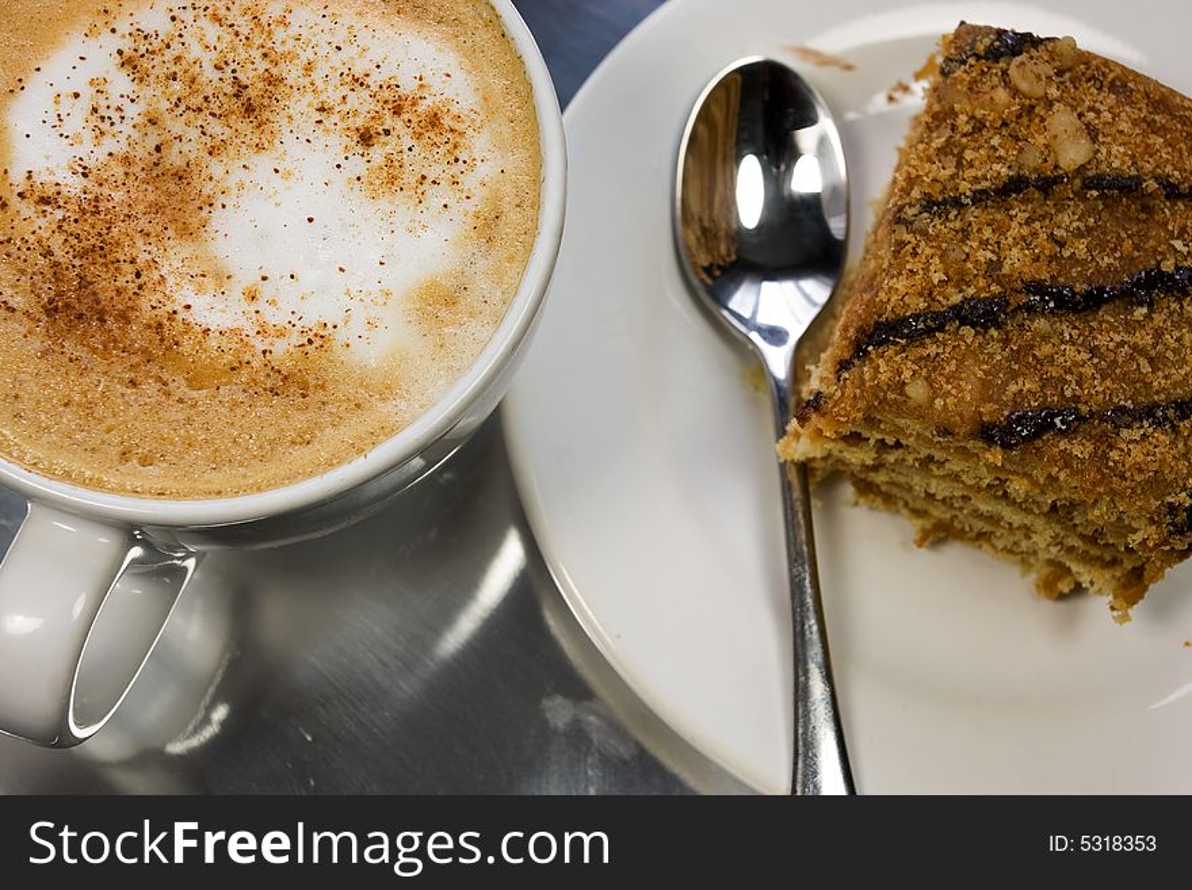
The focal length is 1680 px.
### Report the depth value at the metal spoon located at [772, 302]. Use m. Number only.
0.282

